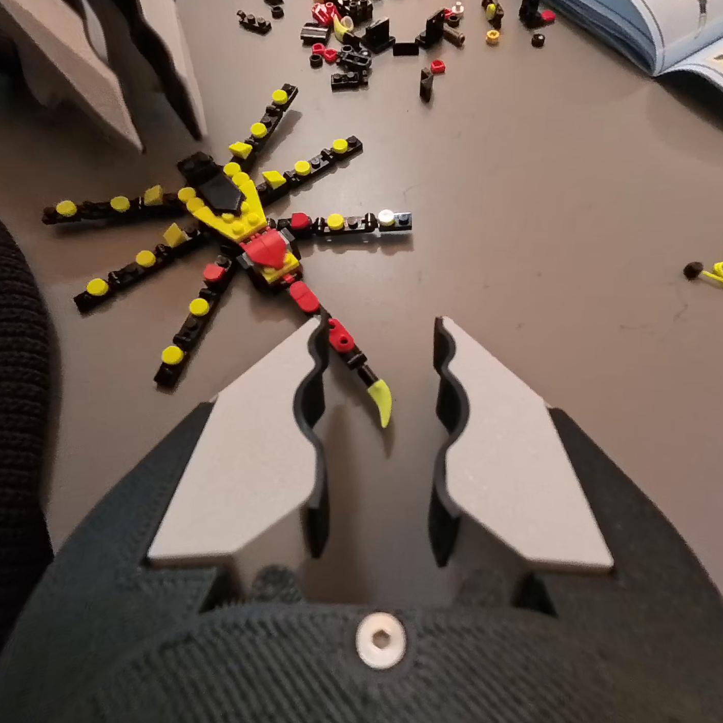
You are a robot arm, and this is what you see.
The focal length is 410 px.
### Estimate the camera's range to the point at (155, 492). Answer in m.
0.075 m.

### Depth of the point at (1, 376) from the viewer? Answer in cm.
17.2 cm.

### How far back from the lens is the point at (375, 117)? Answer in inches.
9.2 in.

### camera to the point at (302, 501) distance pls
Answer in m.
0.072 m.

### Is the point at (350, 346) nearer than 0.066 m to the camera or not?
No.

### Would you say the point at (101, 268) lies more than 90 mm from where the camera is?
Yes.

